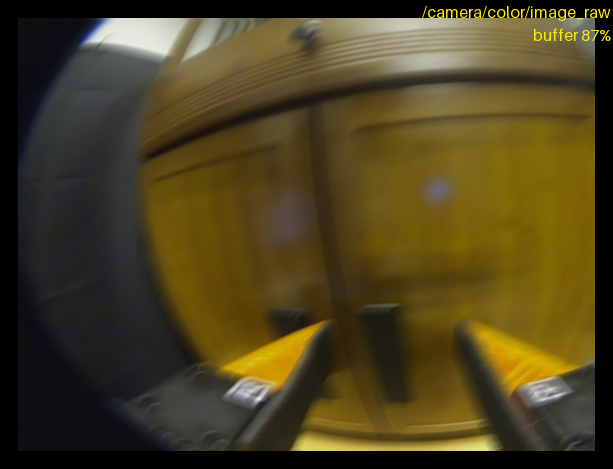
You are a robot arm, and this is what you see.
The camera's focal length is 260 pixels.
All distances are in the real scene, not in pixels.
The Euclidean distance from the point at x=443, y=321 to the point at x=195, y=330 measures 0.33 m.
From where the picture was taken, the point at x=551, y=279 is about 0.14 m away.
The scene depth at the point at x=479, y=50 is 0.12 m.
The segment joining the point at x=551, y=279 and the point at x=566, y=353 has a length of 0.13 m.
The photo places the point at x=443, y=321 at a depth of 0.19 m.
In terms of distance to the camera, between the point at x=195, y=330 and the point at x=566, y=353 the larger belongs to the point at x=195, y=330.
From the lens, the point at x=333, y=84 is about 0.18 m away.
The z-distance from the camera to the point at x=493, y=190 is 0.15 m.
